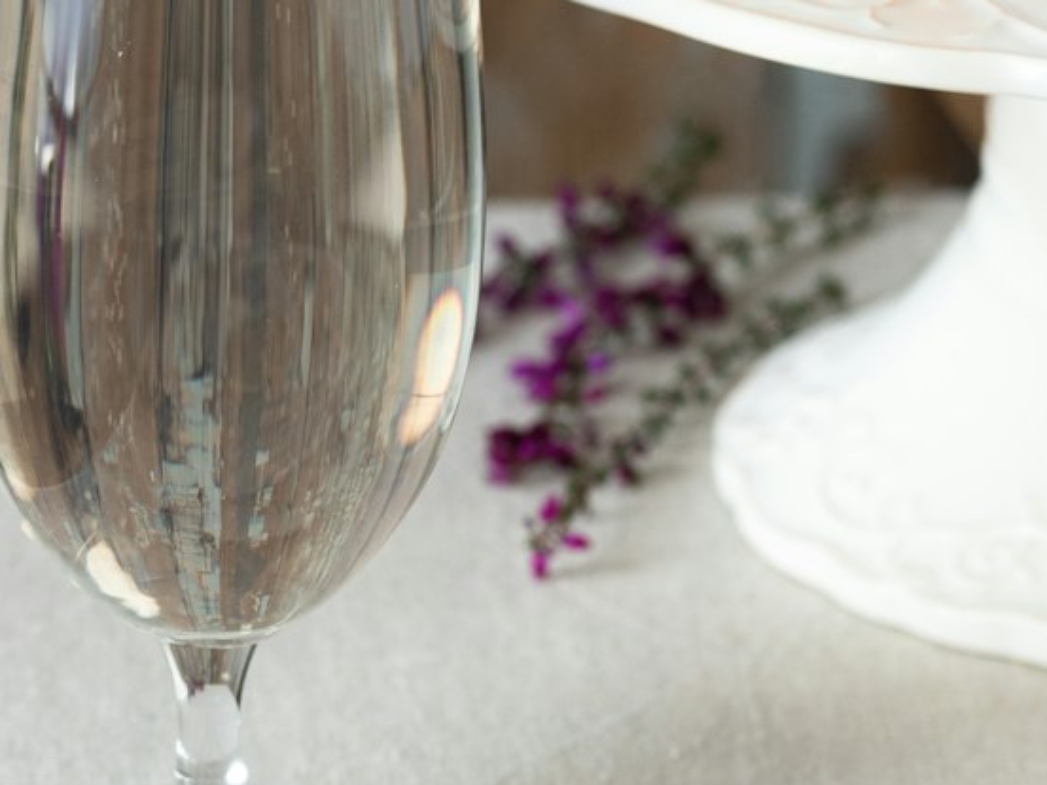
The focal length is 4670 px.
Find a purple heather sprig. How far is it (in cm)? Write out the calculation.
Position in the image: (646, 328)
Edges: (504, 481), (828, 197)
Size in the image = sqrt((828 - 504)^2 + (481 - 197)^2) = 431 px
Actual size ≈ 8.9 cm
Depth = focal length * actual size / size in the image = 4670 * 8.9 / 431 = 96.4 cm
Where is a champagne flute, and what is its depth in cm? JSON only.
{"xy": [209, 110], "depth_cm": 63.3}
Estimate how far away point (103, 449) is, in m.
0.660
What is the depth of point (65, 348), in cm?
65.2
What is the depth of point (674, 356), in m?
0.964
